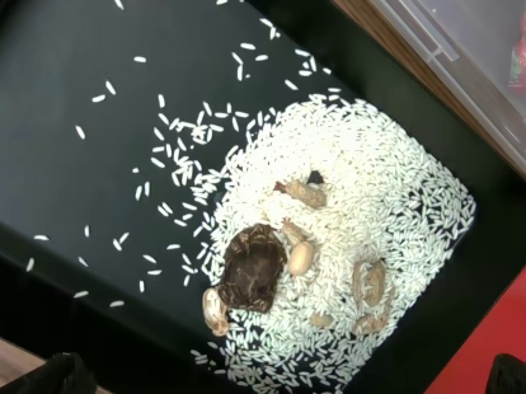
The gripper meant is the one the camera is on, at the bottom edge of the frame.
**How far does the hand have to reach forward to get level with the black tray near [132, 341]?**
roughly 93 mm

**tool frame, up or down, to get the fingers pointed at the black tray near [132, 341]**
down

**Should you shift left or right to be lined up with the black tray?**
left

